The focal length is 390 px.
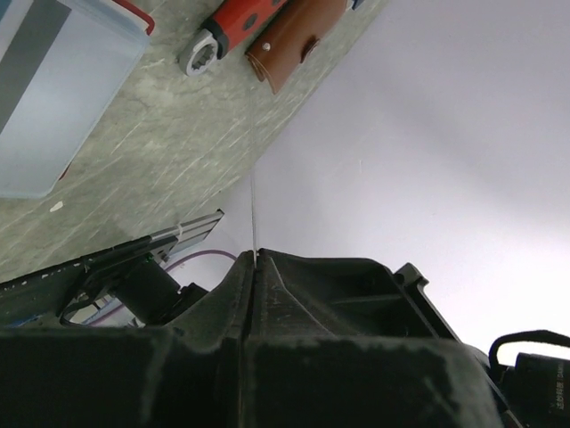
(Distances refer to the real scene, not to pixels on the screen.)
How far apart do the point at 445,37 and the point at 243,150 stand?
1.291ft

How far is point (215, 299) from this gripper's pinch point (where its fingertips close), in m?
0.053

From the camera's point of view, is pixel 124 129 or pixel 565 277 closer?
pixel 124 129

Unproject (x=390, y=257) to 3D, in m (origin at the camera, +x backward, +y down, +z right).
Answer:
(-0.688, 0.077, 0.187)

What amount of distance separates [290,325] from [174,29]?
0.665 feet

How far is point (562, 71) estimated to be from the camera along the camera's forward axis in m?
0.609

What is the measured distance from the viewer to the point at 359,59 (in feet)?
2.177

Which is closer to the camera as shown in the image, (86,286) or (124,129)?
(124,129)

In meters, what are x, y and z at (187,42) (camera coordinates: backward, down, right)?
(-0.240, -0.108, -0.062)

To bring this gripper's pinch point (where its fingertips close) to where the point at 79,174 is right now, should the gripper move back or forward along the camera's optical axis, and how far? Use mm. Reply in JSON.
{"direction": "forward", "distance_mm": 99}

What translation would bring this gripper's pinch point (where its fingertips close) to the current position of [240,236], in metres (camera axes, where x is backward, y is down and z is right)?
(-0.598, 0.026, -0.076)

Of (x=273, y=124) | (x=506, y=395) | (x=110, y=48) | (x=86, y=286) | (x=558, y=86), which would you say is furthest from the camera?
(x=558, y=86)

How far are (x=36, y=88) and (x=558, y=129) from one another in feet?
2.350

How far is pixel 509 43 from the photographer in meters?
0.619

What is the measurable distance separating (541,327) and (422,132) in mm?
384

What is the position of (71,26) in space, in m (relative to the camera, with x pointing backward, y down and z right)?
(-0.136, -0.068, -0.077)

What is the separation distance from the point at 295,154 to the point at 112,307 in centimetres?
39.4

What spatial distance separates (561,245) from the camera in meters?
0.633

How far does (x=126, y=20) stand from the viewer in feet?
0.536

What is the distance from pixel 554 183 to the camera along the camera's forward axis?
2.053 feet

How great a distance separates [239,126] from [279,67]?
4.72 inches

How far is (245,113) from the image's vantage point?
426 mm

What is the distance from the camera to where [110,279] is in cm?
42.7

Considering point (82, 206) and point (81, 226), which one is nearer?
point (82, 206)

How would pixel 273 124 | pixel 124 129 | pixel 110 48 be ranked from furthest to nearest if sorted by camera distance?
pixel 273 124, pixel 124 129, pixel 110 48

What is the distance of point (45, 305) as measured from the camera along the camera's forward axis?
0.352m

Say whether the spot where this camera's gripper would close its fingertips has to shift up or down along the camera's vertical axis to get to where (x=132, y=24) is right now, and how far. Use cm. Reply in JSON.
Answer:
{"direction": "up", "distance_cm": 10.2}
